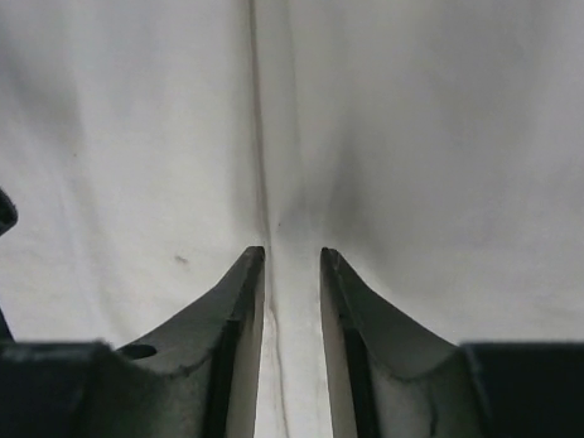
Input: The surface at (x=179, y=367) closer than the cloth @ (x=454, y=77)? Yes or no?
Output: Yes.
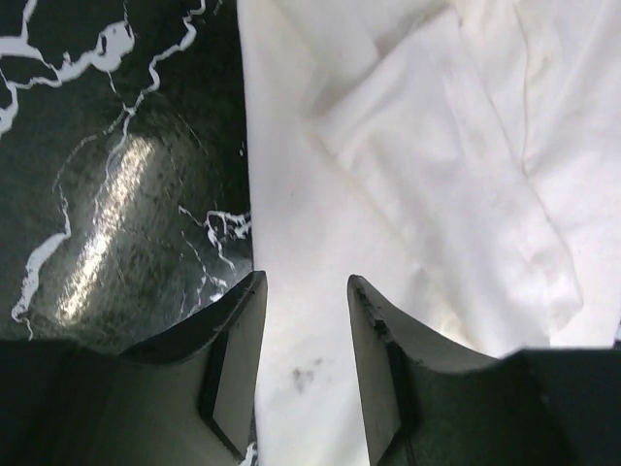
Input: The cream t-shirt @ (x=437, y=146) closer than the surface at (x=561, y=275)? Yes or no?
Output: Yes.
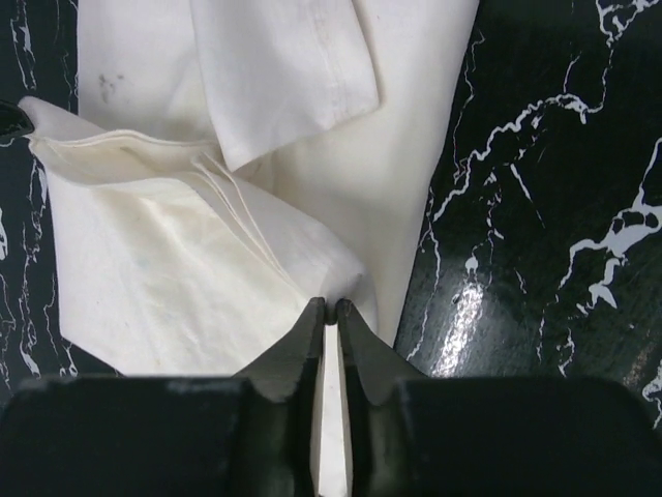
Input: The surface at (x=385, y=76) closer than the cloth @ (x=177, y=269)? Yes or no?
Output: Yes.
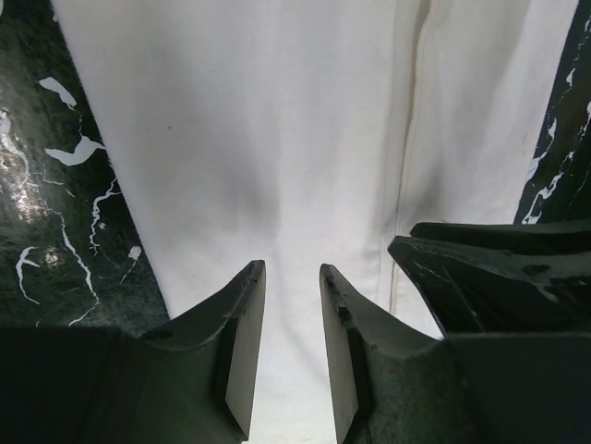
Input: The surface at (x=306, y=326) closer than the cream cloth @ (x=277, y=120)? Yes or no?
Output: No.
